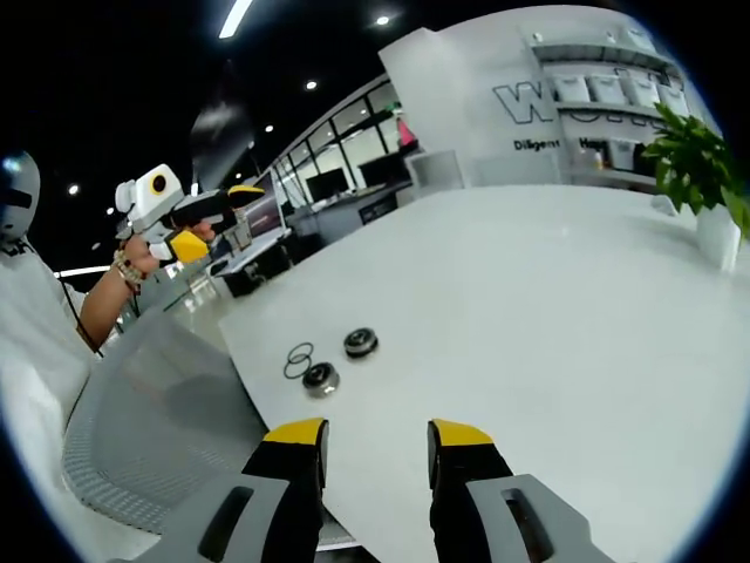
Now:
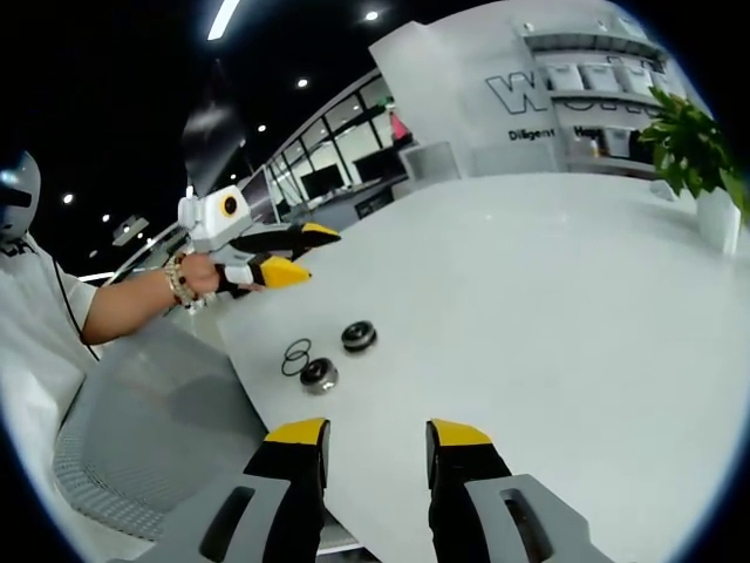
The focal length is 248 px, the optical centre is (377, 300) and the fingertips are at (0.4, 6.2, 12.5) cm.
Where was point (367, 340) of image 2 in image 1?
[368, 347]
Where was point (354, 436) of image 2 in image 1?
[355, 440]
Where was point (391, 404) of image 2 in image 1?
[392, 408]
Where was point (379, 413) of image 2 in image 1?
[379, 417]
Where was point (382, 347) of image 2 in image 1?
[383, 353]
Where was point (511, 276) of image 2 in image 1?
[511, 287]
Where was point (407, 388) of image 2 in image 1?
[407, 394]
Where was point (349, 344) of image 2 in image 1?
[351, 349]
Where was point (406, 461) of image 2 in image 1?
[406, 465]
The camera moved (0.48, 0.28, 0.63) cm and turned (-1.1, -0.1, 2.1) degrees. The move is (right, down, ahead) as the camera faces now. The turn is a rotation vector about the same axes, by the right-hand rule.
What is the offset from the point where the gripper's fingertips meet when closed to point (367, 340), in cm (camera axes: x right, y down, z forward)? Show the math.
In image 1: (368, 347)
Lens distortion: small
With the camera's turn undone = (368, 347) rotated by (1.1, 0.1, -2.1) degrees = (370, 342)
Shift in x = 370 - 367 = 3 px, too small to triangulate
Estimated depth ≈ 27.7 cm
Right of the camera ≈ -1.2 cm
Down from the camera ≈ 4.6 cm
From the fingertips = (right, down, depth) - fingertips = (-1.2, 4.6, 27.7) - (0.4, 6.2, 12.5) = (-1.6, -1.6, 15.2) cm
Between the fingers? no
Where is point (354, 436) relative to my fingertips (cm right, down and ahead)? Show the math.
In image 1: (355, 440)
Lens distortion: too large to triangulate
Estimated depth ≈ 19.2 cm
Right of the camera ≈ -2.0 cm
Down from the camera ≈ 11.9 cm
From the fingertips = (right, down, depth) - fingertips = (-2.0, 11.9, 19.2) - (0.4, 6.2, 12.5) = (-2.4, 5.7, 6.7) cm
Between the fingers? no
